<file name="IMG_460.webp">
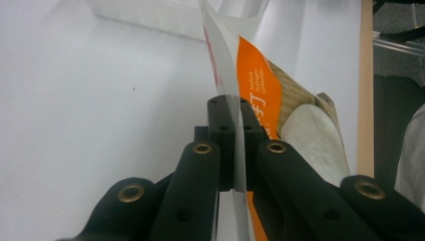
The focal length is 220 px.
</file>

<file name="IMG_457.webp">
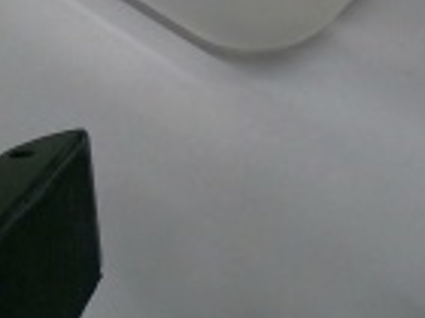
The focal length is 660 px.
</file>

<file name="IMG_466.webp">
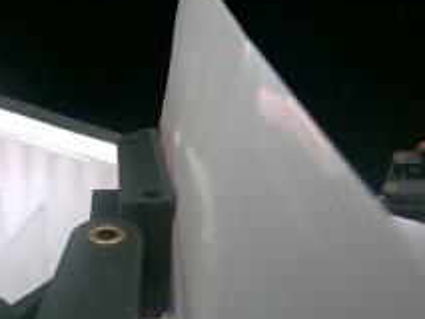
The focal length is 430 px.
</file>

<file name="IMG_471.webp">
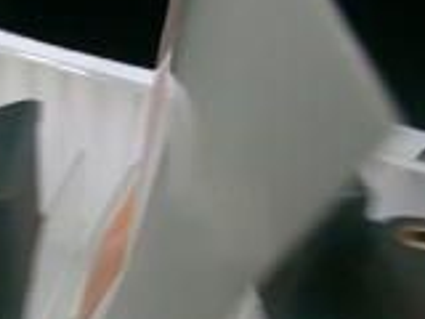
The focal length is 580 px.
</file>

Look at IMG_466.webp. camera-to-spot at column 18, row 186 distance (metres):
0.218
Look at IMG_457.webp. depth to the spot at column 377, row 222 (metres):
0.133
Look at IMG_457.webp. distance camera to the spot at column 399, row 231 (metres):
0.131
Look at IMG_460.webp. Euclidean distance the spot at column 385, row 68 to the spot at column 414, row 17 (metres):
0.444
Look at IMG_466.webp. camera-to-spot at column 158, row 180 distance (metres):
0.092
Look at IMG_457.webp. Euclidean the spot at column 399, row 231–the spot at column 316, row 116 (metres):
0.032
